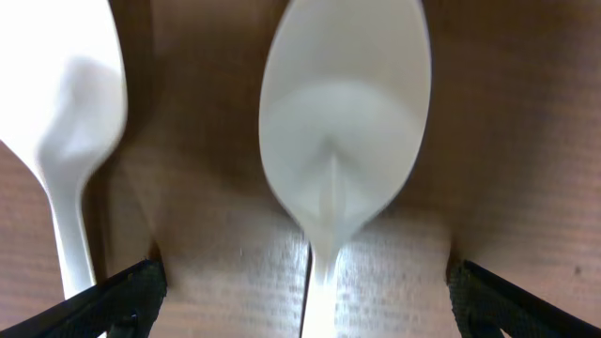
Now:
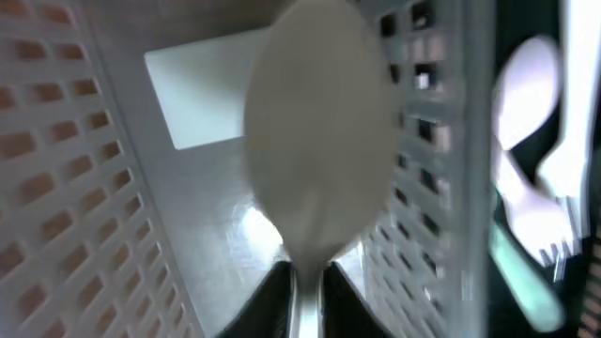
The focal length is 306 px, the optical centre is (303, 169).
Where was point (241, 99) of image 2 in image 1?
out of view
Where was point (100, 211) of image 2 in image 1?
out of view
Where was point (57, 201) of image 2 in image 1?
out of view
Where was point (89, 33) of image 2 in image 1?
out of view
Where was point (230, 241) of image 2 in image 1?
out of view
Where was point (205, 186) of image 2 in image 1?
out of view
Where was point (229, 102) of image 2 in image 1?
out of view
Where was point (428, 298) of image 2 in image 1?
out of view
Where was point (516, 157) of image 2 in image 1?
out of view
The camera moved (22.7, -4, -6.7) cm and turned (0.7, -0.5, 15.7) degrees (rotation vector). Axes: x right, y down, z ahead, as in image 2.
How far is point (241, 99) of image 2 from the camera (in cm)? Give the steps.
Match in image 1: out of view, so can't triangulate
Depth ≈ 14.2 cm
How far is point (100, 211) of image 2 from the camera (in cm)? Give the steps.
Match in image 1: out of view, so can't triangulate
Depth ≈ 11.7 cm
